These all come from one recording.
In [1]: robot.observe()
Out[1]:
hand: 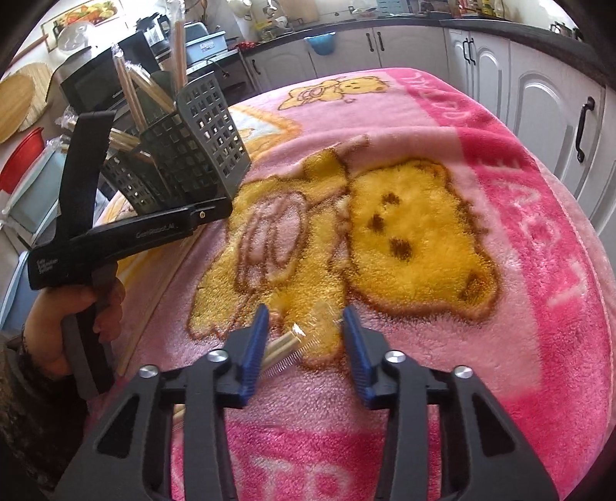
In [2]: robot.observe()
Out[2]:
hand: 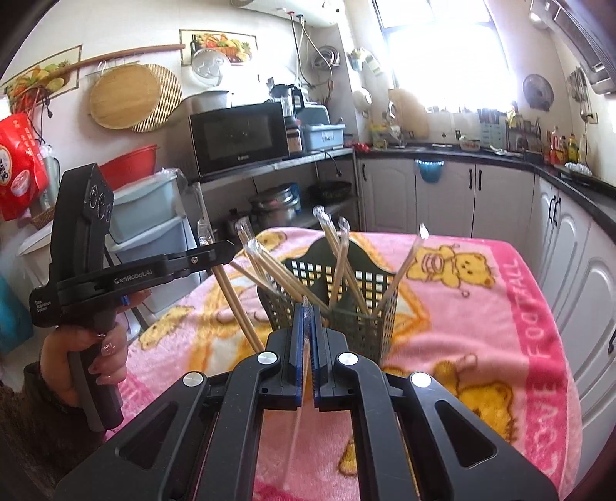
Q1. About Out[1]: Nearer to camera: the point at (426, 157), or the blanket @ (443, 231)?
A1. The blanket @ (443, 231)

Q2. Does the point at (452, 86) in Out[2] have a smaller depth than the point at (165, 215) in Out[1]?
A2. No

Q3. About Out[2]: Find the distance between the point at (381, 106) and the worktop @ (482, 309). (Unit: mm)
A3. 1993 mm

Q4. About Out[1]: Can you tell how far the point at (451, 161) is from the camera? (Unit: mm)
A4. 167 mm

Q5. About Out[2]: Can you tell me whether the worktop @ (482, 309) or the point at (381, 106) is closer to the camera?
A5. The worktop @ (482, 309)

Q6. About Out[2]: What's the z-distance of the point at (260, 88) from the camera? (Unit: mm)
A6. 1275 mm

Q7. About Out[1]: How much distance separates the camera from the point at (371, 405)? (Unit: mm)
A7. 65 mm

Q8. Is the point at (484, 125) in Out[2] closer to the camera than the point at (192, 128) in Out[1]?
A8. No

